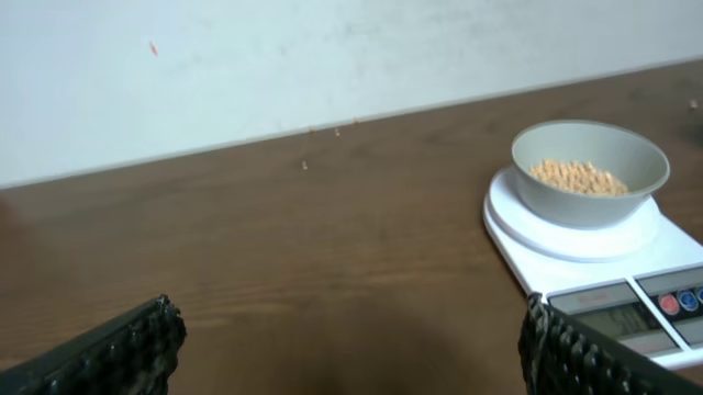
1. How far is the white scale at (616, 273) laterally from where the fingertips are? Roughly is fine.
right: 0.21 m
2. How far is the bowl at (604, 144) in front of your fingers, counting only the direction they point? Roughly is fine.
0.26 m
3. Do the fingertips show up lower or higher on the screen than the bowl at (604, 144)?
lower
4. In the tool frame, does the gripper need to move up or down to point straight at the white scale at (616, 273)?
down
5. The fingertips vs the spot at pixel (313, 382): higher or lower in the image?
higher
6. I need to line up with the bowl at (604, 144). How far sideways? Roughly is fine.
right: 0.24 m
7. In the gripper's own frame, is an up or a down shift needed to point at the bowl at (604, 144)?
down
